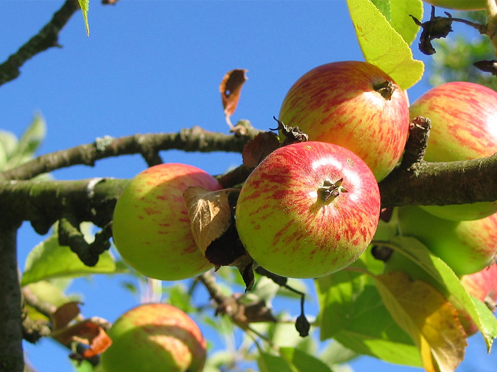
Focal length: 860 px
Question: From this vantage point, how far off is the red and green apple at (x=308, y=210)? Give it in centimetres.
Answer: 37.4 centimetres

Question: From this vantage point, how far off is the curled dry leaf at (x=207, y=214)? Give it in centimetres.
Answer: 40.6 centimetres

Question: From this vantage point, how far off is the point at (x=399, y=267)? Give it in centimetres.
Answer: 54.7 centimetres

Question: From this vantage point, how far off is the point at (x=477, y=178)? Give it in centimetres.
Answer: 42.0 centimetres

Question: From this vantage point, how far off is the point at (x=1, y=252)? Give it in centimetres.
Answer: 58.5 centimetres

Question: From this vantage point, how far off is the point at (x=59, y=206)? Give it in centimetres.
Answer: 57.7 centimetres

